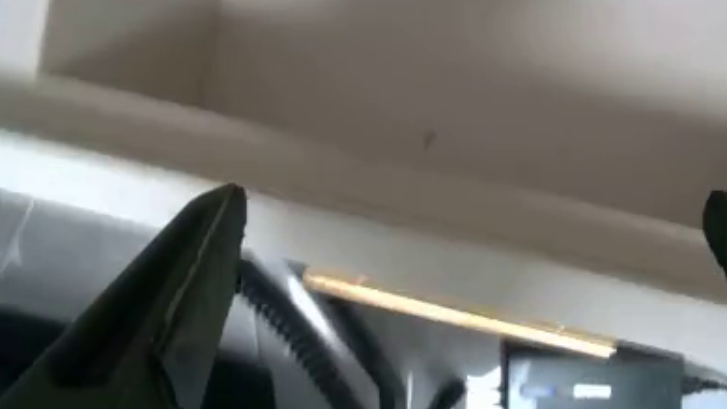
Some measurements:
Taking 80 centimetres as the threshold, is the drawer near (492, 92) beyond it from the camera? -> No
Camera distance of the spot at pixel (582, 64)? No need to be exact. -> Approximately 33 centimetres
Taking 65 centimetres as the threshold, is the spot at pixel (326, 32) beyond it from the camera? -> No
